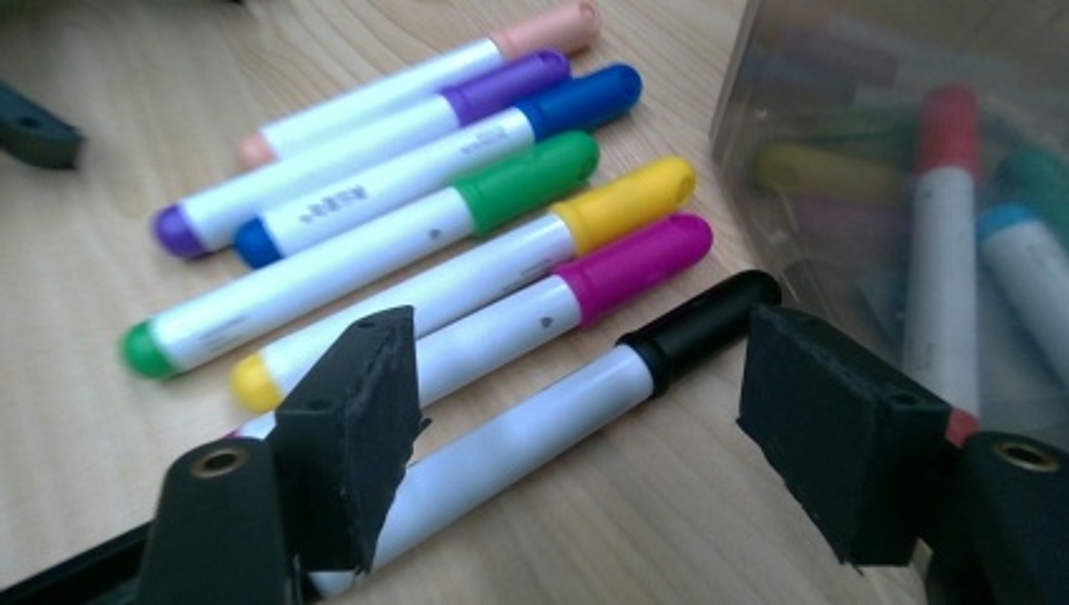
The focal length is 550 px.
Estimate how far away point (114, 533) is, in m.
0.116
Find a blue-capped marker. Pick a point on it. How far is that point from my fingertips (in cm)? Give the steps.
Where the fingertips would meet: at (576, 334), depth ≈ 11.2 cm
Blue-capped marker: at (591, 99), depth ≈ 17.6 cm
Ahead = object depth - fingertip depth = 17.6 - 11.2 = 6.4 cm
Right of the fingertips ≈ 1.0 cm
Down from the fingertips ≈ -7.2 cm
Distance = √(ahead² + right² + down²) = √(6.4² + 1.0² + (-7.2)²) = 9.7 cm
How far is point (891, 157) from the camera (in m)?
0.105
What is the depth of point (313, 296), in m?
0.137
